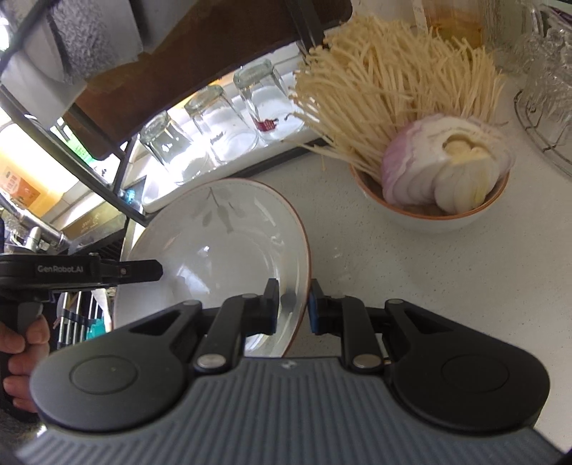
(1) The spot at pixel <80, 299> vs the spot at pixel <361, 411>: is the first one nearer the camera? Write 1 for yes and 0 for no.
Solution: 0
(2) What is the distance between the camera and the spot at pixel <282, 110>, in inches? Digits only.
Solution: 11.2
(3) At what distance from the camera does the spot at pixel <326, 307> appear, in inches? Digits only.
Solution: 3.8
